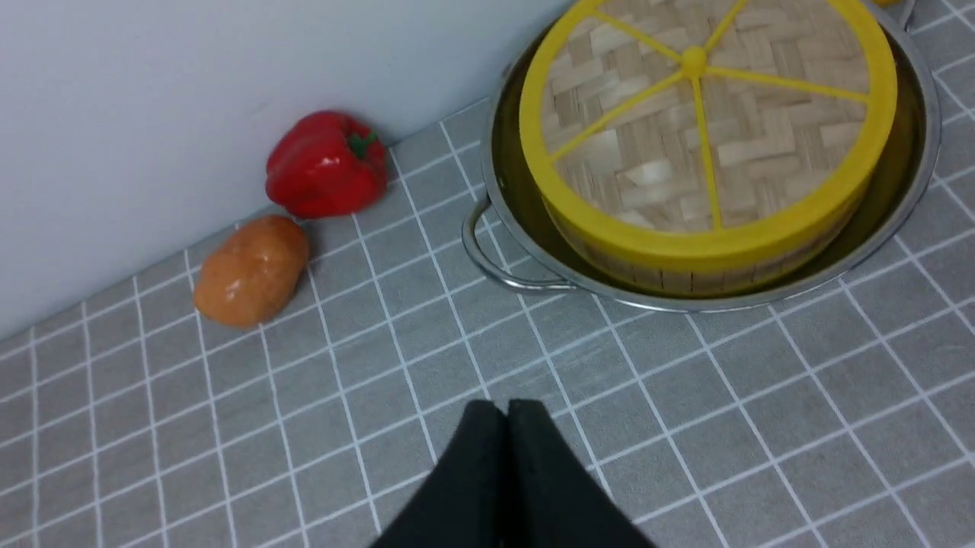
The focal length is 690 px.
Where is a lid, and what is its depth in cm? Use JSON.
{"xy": [709, 105], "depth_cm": 38.9}
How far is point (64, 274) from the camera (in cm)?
55.9
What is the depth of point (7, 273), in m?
0.53
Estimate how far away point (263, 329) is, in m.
0.52
